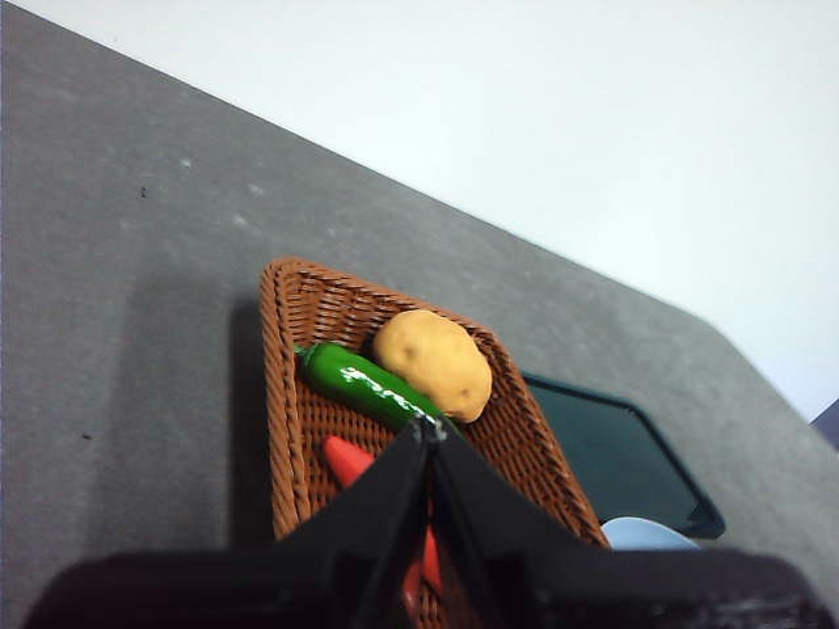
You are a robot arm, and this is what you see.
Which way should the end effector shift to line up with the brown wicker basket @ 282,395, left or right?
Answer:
Should be left.
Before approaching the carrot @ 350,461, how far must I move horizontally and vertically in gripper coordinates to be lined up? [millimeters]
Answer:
It's 42 mm to the left and 112 mm down in the gripper's frame.
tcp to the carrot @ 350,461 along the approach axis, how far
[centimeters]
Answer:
15.4 cm more.
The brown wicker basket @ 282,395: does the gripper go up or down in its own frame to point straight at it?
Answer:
You'd move down.
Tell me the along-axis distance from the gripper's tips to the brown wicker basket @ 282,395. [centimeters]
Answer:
It's 14.2 cm.
